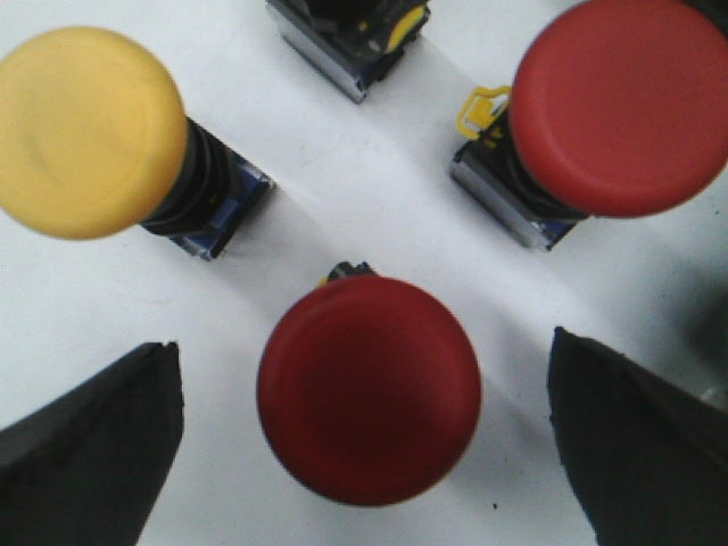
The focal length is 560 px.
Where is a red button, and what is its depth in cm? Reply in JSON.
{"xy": [370, 375], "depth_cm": 9.2}
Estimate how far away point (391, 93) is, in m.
0.169
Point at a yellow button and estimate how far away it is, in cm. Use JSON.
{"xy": [94, 122], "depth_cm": 9.6}
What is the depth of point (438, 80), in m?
0.169
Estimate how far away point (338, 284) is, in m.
0.096
